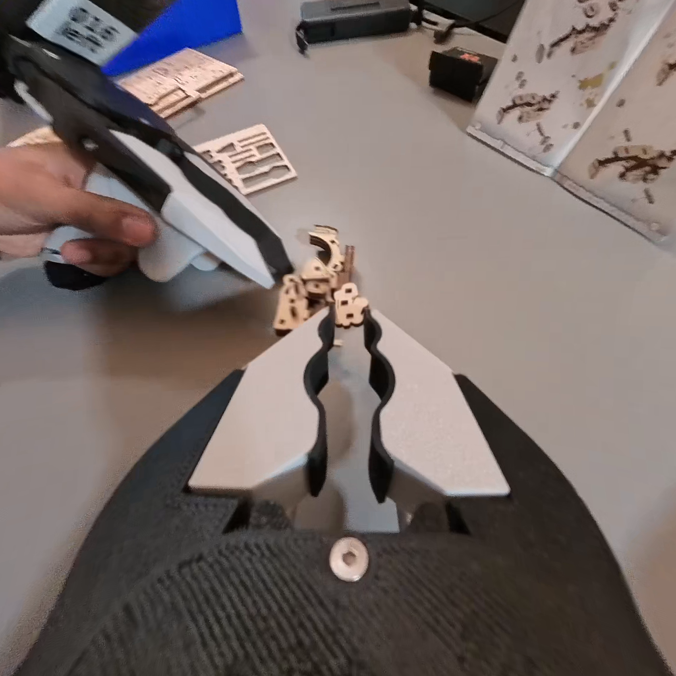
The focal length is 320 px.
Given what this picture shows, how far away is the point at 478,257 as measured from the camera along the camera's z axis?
21.7 cm

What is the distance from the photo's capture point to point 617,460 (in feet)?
0.49

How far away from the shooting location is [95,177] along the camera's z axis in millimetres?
177

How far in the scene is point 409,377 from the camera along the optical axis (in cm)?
9.1

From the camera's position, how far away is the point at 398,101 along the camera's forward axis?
0.32 m

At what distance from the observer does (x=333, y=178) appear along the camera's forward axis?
0.27 meters

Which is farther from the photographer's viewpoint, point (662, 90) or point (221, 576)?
point (662, 90)

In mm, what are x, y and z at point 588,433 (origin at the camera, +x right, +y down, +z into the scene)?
(128, 49, 157)

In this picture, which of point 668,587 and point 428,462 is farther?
point 668,587

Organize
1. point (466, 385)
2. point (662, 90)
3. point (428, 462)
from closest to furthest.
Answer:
1. point (428, 462)
2. point (466, 385)
3. point (662, 90)

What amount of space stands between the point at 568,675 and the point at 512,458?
0.114 ft

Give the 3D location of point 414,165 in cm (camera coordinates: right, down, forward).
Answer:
(6.5, -14.6, 26.8)

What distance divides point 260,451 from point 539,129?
0.30m

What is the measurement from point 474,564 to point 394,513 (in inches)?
4.49

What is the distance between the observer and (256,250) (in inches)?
7.11

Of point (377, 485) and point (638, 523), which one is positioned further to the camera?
point (638, 523)

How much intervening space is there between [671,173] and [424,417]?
0.799 feet

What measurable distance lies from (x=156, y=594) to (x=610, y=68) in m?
0.33

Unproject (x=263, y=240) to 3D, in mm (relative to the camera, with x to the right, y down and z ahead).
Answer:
(-47, -63, 210)

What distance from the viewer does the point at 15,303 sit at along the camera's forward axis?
0.24 m

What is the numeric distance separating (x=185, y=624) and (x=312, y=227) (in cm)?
23.6

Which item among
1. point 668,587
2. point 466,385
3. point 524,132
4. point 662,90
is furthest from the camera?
point 524,132

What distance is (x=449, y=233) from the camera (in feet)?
0.75
